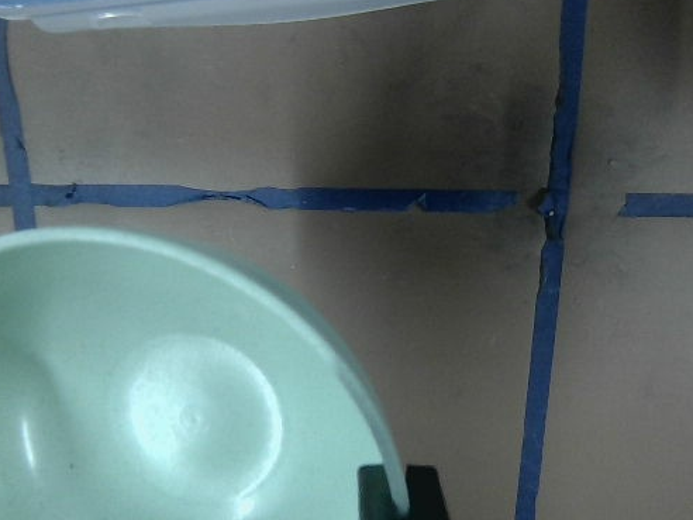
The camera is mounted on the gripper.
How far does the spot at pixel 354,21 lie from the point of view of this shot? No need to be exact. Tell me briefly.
Close to 267mm.
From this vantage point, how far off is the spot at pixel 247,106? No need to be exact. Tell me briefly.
278mm, roughly.
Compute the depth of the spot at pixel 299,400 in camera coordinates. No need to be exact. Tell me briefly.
The camera is 186mm from the spot at pixel 299,400.
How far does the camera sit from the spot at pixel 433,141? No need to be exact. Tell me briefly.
It's roughly 277mm from the lens.
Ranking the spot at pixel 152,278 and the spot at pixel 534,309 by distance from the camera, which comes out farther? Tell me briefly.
The spot at pixel 534,309 is farther.
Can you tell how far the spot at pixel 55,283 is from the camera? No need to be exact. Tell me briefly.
170mm, roughly.
